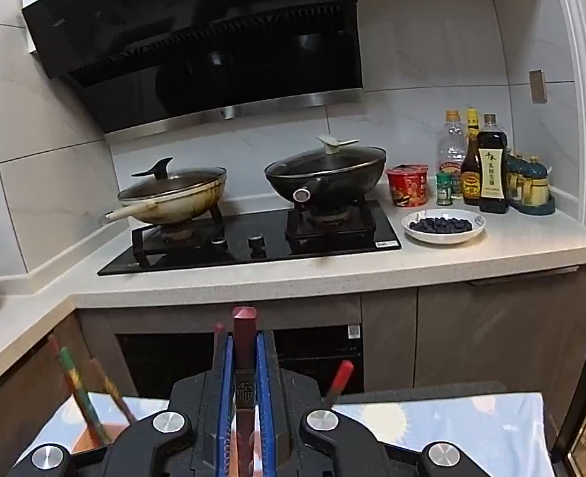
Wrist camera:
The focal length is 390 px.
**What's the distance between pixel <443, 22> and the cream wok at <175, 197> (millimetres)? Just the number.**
1033

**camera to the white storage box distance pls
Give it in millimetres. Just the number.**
White storage box not found.

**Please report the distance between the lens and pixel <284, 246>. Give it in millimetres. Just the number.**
952

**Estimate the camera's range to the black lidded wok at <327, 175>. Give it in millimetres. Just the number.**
880

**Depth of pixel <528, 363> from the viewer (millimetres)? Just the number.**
809

